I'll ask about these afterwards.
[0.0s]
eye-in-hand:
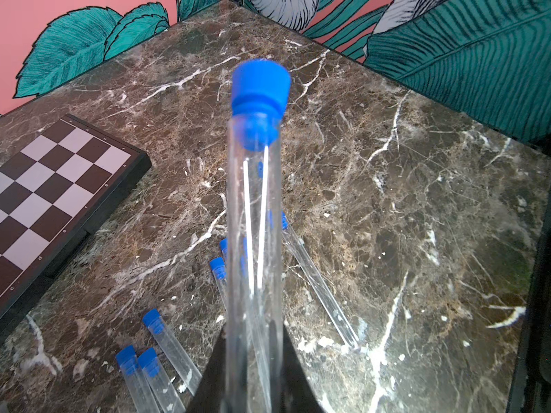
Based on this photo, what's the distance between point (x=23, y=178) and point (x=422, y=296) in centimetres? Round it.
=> 49
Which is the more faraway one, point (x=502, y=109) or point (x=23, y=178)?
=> point (x=502, y=109)
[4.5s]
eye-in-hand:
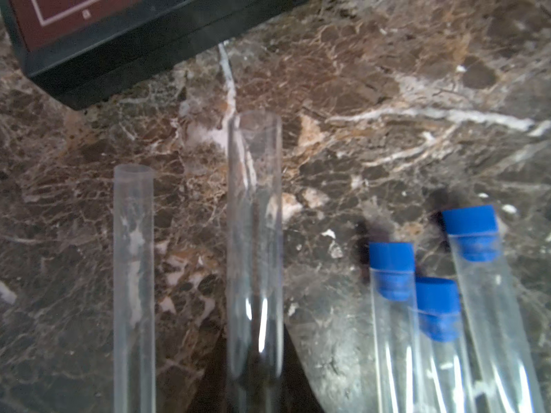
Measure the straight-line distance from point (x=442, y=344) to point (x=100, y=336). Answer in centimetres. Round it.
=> 14
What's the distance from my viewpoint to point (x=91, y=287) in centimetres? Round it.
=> 9
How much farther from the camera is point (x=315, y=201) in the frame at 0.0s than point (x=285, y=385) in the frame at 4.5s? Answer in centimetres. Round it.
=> 26
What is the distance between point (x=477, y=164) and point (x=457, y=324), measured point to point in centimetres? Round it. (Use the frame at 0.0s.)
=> 24
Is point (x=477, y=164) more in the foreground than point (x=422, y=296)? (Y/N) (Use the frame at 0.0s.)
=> N
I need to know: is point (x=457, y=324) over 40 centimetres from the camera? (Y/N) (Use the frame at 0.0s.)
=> N
